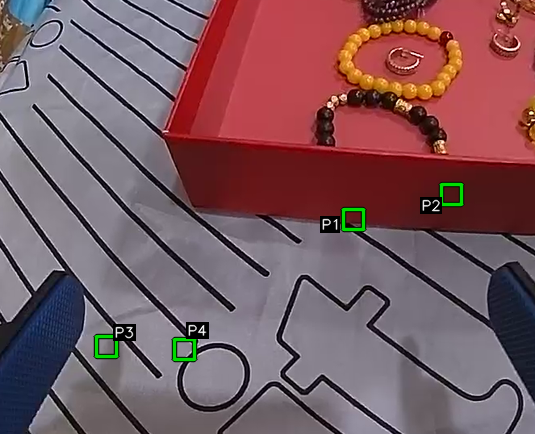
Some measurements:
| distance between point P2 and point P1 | 1.6 inches |
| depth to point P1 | 7.6 inches |
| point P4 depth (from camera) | 7.1 inches |
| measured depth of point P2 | 6.6 inches |
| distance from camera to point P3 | 7.1 inches |
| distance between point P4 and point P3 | 1.2 inches |
